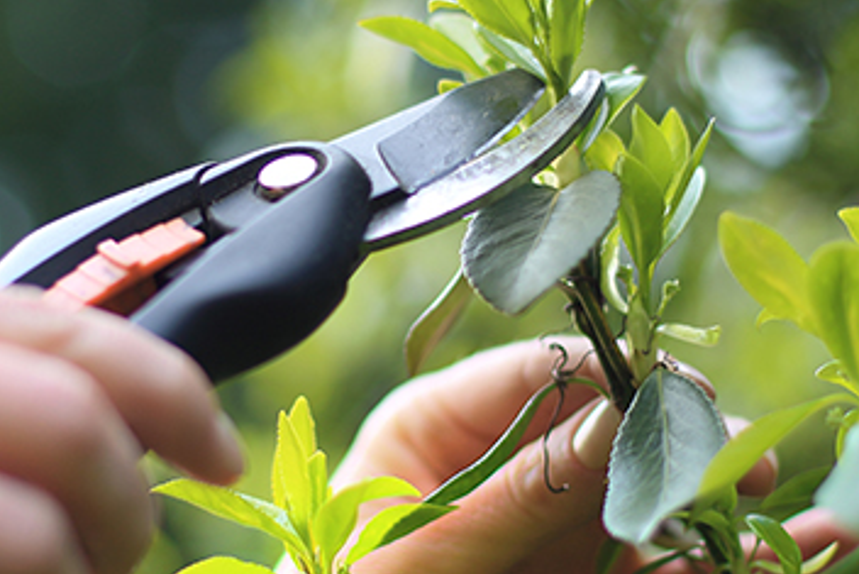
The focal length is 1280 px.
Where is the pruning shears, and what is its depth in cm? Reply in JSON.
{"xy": [281, 233], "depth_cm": 26.9}
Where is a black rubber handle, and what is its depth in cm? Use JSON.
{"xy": [215, 294], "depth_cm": 25.8}
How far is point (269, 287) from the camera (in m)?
0.26
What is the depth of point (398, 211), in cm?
29.2
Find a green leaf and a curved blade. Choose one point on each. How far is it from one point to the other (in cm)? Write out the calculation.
Green leaf: at (660, 455), depth ≈ 24.1 cm
Curved blade: at (489, 169), depth ≈ 27.5 cm
Gap across the image ≈ 6.4 cm
Depth gap = 27.5 − 24.1 = 3.4 cm
Straight-line distance = √(gap across the image² + depth gap²) = √(6.4² + 3.4²) = 7.2 cm
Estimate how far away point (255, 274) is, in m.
0.26
